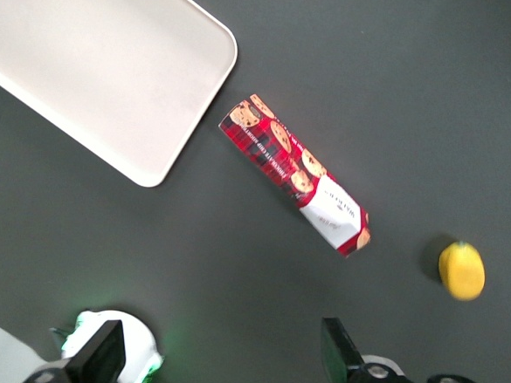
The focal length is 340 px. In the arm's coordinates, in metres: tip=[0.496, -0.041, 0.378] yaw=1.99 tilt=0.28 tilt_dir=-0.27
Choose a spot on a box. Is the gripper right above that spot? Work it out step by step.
Box: at (295, 175)
Spot straight below the gripper: (273, 172)
Gap right in the image ≈ 0.026 m
Gap up in the image ≈ -0.005 m
Image right, in the arm's axes = (cos(yaw), sin(yaw)) = (cos(1.99), sin(1.99)) = (-0.407, 0.913)
Image up, in the arm's axes = (-sin(yaw), cos(yaw)) = (-0.913, -0.407)
Move = gap right × image right + gap up × image up = 0.026 × (-0.407, 0.913) + (-0.005) × (-0.913, -0.407) = (-0.006, 0.026) m
Goal = tip + move = (0.496, -0.041) + (-0.006, 0.026) = (0.490, -0.015) m
Length of the move = √((-0.006)² + 0.026²) = 0.027 m
Lined up (within 0.02 m)? 0.027 ≥ 0.02, so no
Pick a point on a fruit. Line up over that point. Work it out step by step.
Fruit: at (461, 271)
Spot straight below the gripper: (273, 172)
Gap right in the image ≈ 0.256 m
Gap up in the image ≈ -0.141 m
Image right, in the arm's axes = (cos(yaw), sin(yaw)) = (cos(1.99), sin(1.99)) = (-0.407, 0.913)
Image up, in the arm's axes = (-sin(yaw), cos(yaw)) = (-0.913, -0.407)
Move = gap right × image right + gap up × image up = 0.256 × (-0.407, 0.913) + (-0.141) × (-0.913, -0.407) = (0.025, 0.291) m
Goal = tip + move = (0.496, -0.041) + (0.025, 0.291) = (0.521, 0.250) m
Length of the move = √(0.025² + 0.291²) = 0.292 m
Lined up to begin with (within 0.02 m)? 0.292 ≥ 0.02, so no
